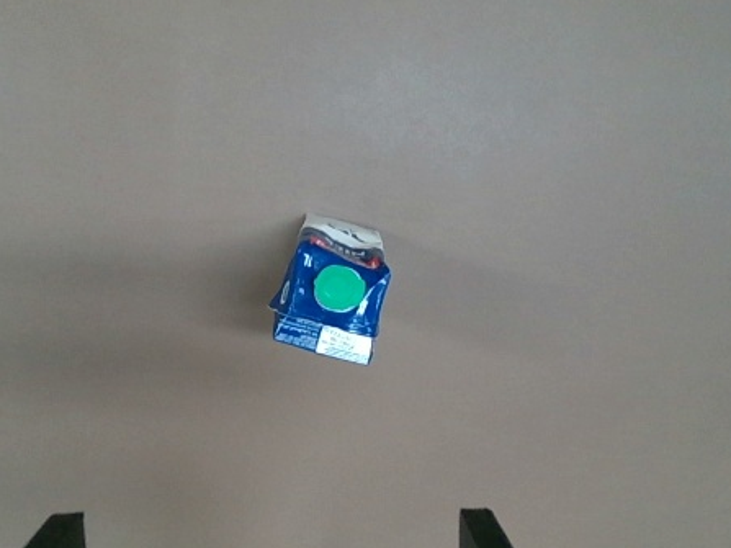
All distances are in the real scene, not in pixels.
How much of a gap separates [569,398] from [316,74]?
42.2 centimetres

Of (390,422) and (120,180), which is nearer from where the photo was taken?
(120,180)

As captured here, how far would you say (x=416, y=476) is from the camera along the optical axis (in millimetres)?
683

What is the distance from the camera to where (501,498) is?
0.695 m

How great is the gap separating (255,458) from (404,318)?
8.59 inches

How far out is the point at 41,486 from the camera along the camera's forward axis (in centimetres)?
64.8

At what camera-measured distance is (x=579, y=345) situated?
26.54 inches

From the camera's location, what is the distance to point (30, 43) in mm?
579

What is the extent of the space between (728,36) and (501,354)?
374 millimetres

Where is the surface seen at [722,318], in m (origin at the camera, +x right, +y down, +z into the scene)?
(0.369, 0.046, 0.682)

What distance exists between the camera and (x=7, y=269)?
0.609 m

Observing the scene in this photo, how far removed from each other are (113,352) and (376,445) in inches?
11.52

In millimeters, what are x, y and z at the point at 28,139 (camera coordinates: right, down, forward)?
(-327, -131, 592)

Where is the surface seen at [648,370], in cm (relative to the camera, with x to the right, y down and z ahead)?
(29.6, 10.2, 68.5)

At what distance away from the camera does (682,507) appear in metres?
0.715

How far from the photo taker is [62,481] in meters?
0.649

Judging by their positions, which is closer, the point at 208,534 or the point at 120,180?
the point at 120,180

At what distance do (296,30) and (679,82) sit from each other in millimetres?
373

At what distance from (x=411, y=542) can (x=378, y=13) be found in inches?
21.64

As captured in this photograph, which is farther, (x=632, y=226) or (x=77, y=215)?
(x=632, y=226)

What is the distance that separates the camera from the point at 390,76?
614 millimetres
